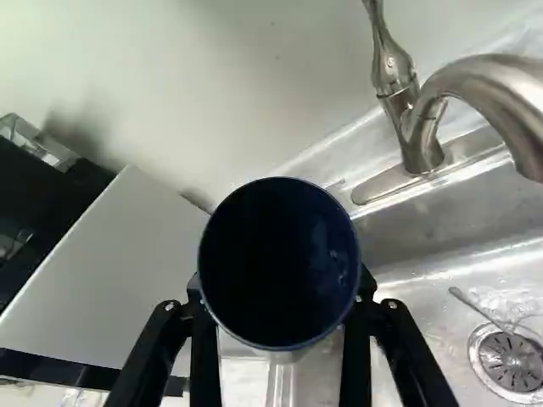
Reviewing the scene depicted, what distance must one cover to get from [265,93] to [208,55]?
10.9 centimetres

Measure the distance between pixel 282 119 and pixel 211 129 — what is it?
6.13 inches

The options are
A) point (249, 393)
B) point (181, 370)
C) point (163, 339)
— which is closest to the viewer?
point (163, 339)

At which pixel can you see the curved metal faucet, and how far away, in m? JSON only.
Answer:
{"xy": [484, 76], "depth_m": 0.119}

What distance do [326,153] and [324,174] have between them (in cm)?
5.2

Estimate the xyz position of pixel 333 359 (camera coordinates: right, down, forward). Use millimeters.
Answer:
(101, 275, 373)

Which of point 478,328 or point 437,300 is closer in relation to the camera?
point 478,328

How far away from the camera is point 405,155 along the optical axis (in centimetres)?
31.9

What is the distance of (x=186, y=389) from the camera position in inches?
14.29

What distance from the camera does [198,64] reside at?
1.139ft

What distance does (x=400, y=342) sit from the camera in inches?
3.90

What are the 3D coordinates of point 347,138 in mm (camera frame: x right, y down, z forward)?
(135, -144, 401)

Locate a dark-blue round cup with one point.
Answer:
(280,264)

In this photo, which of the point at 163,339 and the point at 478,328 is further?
the point at 478,328

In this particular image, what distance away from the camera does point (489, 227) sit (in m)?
0.340

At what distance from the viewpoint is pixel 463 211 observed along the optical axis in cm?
33.0

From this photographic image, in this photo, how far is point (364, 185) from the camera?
0.400 meters

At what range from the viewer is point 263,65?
34.2 cm

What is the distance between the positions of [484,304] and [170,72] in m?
0.700
